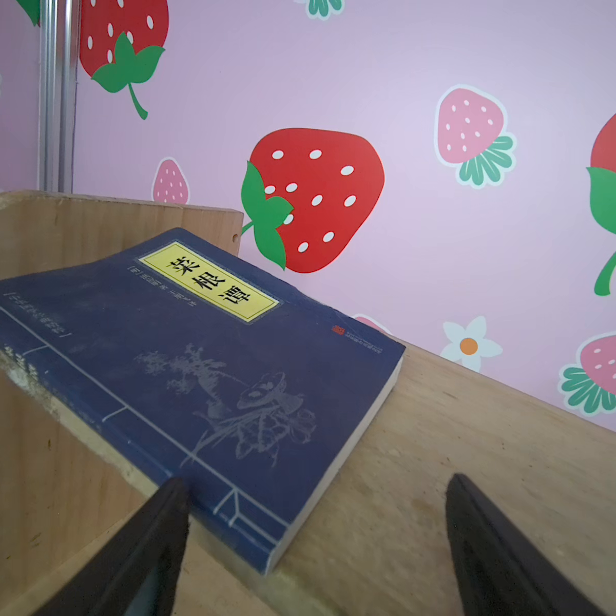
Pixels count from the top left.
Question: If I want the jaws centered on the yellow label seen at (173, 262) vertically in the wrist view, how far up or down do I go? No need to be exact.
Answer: About 1 cm up.

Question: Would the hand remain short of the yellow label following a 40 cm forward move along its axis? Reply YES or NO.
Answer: NO.

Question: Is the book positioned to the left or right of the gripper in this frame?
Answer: Pretty sure it's left.

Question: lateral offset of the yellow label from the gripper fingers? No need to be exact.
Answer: 9 cm left, roughly.

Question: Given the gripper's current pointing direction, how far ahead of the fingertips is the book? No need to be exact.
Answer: Around 5 cm forward.

